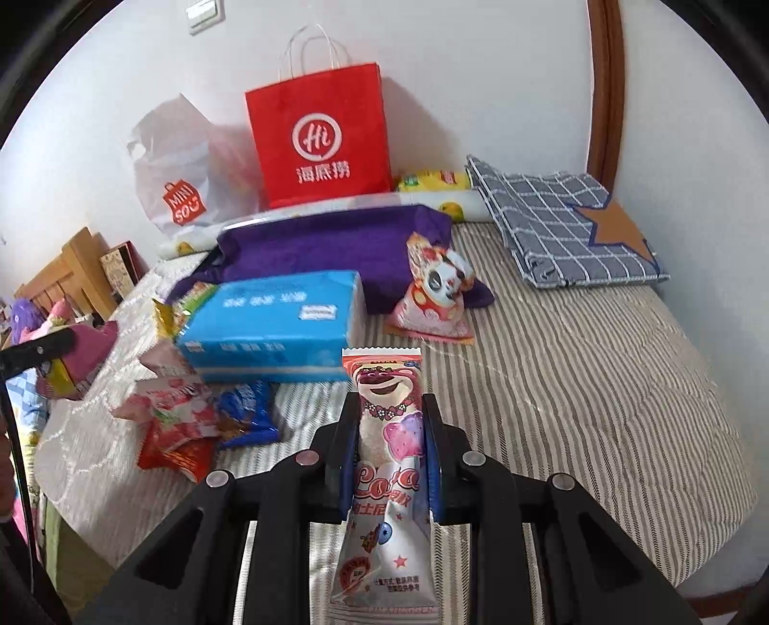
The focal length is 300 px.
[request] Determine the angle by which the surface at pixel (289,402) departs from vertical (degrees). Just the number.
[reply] 90
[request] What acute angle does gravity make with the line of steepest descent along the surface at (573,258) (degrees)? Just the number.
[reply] 85
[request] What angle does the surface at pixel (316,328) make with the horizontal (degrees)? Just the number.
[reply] 10
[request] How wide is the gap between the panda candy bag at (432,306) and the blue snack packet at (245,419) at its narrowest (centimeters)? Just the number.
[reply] 12
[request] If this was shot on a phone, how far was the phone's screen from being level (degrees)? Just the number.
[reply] 51
